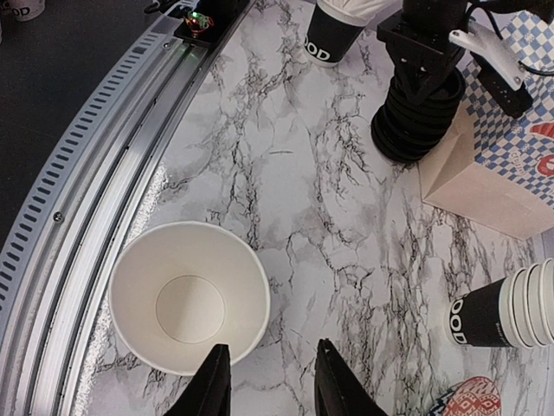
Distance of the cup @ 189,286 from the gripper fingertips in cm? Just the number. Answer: 17.8
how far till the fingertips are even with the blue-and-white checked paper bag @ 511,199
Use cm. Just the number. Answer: 23.2
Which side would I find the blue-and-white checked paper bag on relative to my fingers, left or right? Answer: right
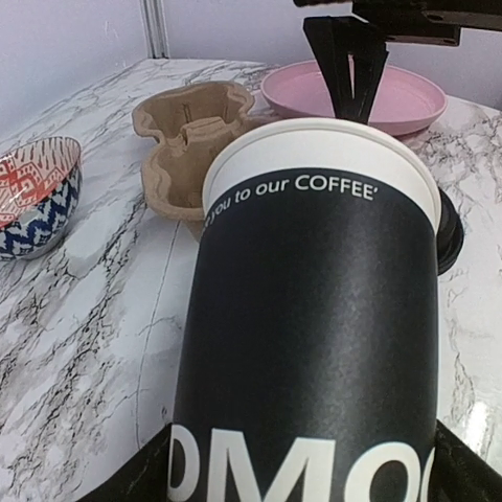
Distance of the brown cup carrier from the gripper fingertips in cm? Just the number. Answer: 22.6
